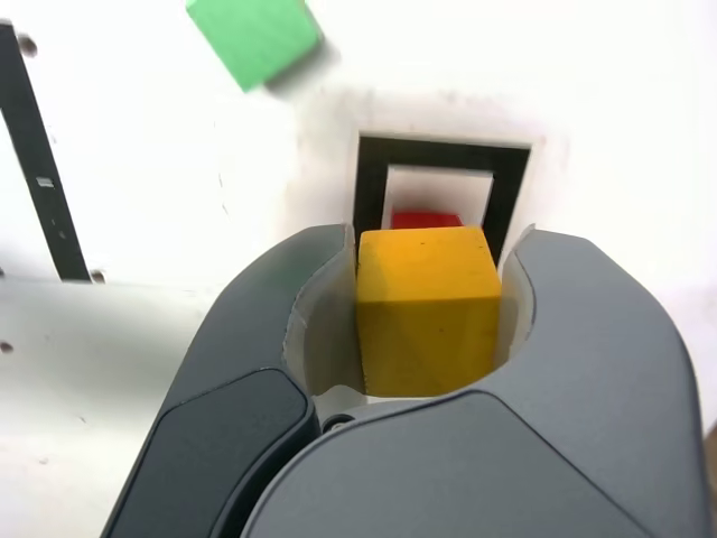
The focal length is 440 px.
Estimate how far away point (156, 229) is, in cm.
26.7
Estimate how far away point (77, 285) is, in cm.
28.8
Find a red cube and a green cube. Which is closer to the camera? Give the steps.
Red cube: pixel (427, 218), depth ~ 26.4 cm
Green cube: pixel (254, 36), depth ~ 17.8 cm
Depths: 17.8 < 26.4
Answer: green cube
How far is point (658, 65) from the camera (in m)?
0.22
